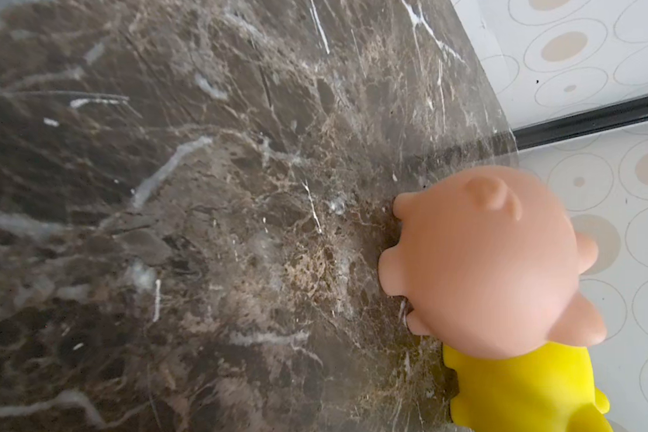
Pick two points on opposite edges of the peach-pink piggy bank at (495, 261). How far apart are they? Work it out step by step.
Real size ≈ 13.9 cm
Edge pixels: (378, 274), (597, 251)
Size in the image = sqrt((597 - 378)^2 + (274 - 251)^2) = 220 px
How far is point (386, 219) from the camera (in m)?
0.261
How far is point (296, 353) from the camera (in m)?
0.176
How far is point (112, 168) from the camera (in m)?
0.116
